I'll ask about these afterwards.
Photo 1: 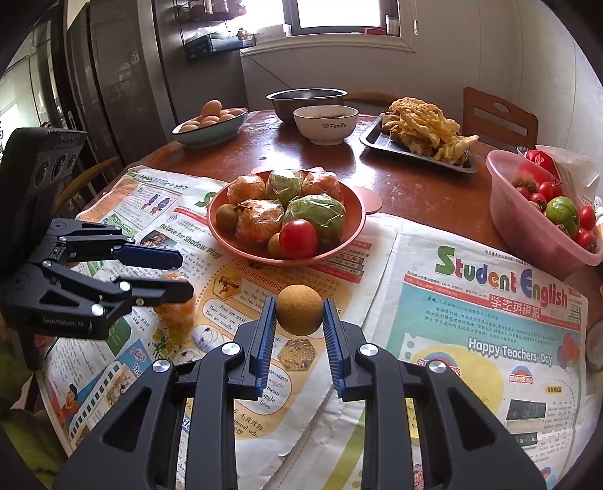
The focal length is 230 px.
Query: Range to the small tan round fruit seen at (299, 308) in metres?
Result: 0.11 meters.
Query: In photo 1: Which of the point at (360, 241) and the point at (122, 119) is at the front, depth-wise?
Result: The point at (360, 241).
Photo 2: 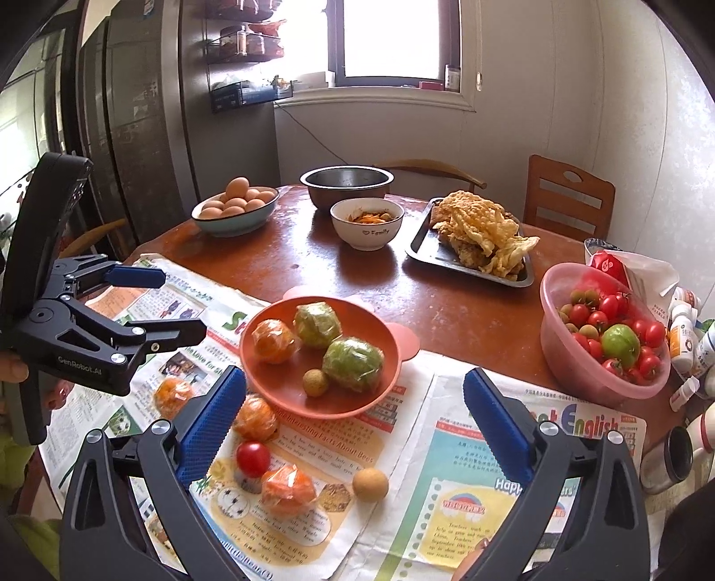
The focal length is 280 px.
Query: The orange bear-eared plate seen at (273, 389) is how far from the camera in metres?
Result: 0.23 meters.
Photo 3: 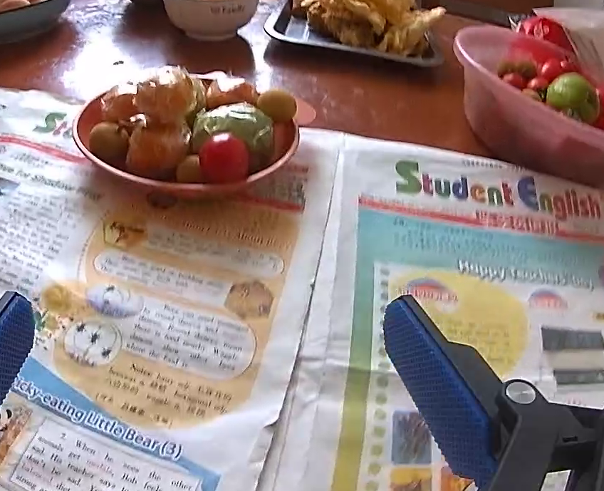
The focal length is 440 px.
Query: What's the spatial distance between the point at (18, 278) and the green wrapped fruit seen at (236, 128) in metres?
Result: 0.16 meters.
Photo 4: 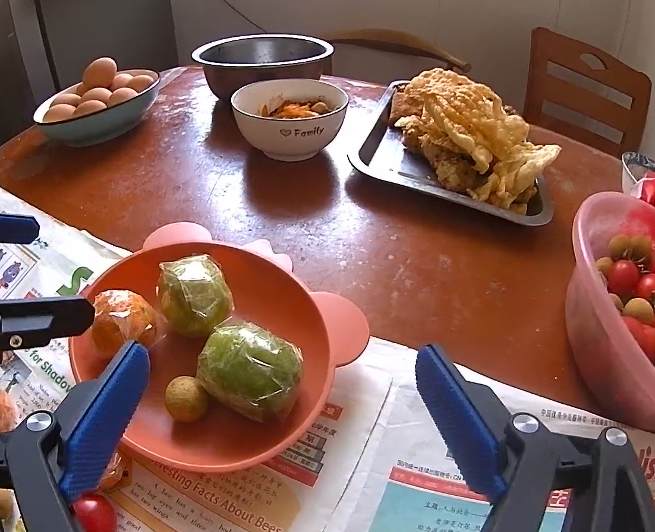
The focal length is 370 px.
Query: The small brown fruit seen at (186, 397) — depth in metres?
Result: 0.16 meters.
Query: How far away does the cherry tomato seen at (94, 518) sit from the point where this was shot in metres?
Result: 0.11 meters.
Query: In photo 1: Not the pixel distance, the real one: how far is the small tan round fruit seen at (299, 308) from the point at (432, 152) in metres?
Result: 0.36 meters.
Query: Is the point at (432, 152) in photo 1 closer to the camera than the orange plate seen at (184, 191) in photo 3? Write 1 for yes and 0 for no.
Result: 0
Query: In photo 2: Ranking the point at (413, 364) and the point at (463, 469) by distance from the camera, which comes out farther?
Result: The point at (413, 364).
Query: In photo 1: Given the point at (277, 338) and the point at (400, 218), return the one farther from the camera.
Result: The point at (400, 218).
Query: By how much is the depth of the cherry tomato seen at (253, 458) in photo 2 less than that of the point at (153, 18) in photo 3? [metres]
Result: 0.32 meters.
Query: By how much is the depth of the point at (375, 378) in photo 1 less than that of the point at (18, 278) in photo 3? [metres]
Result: 0.14 meters.
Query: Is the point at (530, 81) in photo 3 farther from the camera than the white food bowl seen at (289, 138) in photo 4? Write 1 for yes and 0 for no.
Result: 1
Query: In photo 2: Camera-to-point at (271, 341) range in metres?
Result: 0.23 meters.
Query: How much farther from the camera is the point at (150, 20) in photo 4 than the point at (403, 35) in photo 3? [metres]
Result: 0.41 meters.
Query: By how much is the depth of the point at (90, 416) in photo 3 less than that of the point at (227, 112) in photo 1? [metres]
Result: 0.32 meters.
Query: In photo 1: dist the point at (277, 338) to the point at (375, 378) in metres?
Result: 0.10 meters.
